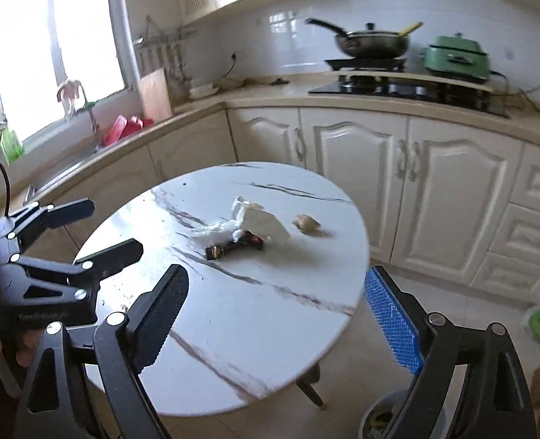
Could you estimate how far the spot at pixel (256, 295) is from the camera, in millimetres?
It's about 292 mm away.

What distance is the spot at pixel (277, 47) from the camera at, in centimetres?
Depth: 127.0 cm.

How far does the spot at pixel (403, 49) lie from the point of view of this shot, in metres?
That's 0.664 m.

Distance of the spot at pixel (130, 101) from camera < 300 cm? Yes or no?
Yes.

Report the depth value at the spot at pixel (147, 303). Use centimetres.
Roughly 8.1 cm from the viewpoint.

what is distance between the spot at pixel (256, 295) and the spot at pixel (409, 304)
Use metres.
Estimated: 0.232 m.

